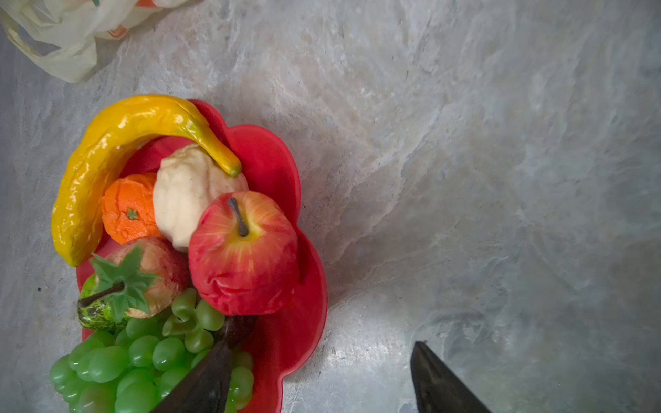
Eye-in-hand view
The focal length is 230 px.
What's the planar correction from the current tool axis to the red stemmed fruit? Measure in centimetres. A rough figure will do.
Left: 4 cm, up: 2 cm
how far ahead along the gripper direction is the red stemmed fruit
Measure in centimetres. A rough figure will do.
4 cm
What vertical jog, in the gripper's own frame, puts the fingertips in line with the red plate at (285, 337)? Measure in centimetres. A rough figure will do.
Down: 5 cm
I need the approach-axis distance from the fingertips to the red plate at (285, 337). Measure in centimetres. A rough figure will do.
4 cm
